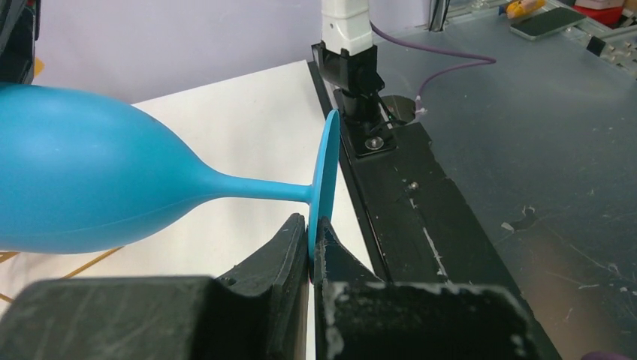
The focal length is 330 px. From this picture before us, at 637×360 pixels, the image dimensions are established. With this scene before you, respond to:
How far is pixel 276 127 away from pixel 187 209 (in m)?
0.487

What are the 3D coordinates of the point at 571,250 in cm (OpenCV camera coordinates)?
(29.3, 7.9, 38.0)

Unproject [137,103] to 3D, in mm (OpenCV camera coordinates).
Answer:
(-443, -191, 771)

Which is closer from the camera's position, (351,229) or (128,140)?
(128,140)

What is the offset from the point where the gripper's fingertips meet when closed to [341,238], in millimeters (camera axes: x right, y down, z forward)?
(30, 58, 293)

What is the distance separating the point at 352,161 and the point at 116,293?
49.9 centimetres

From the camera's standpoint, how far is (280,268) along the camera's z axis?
0.280 ft

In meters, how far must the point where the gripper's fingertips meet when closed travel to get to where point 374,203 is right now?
0.328

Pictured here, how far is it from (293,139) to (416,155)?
0.715 feet

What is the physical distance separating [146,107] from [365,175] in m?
0.556

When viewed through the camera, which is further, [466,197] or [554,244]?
[466,197]

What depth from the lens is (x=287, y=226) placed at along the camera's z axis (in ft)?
0.412

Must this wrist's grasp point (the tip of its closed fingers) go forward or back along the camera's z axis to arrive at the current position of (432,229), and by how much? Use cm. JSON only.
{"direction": "forward", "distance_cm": 27.6}

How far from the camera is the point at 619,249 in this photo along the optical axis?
0.372 metres

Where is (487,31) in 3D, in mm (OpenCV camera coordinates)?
(368, -341, 724)

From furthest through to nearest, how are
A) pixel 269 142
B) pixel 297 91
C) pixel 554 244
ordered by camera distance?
pixel 297 91 > pixel 269 142 > pixel 554 244

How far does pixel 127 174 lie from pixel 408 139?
470 mm

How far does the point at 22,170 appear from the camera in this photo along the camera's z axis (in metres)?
0.119

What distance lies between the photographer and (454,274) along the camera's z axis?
38.3 cm

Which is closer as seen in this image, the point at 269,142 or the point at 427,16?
the point at 269,142

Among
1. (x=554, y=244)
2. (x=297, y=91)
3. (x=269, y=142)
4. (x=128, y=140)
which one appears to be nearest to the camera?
(x=128, y=140)

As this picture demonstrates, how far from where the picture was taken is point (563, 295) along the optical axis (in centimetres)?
35.0

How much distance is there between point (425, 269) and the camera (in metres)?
0.393

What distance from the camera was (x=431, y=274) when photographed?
0.388 m

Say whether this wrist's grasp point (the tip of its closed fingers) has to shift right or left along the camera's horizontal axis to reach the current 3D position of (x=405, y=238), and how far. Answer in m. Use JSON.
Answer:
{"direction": "right", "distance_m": 0.112}

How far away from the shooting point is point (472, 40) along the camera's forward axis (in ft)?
2.327

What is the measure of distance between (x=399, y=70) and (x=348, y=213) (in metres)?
0.368
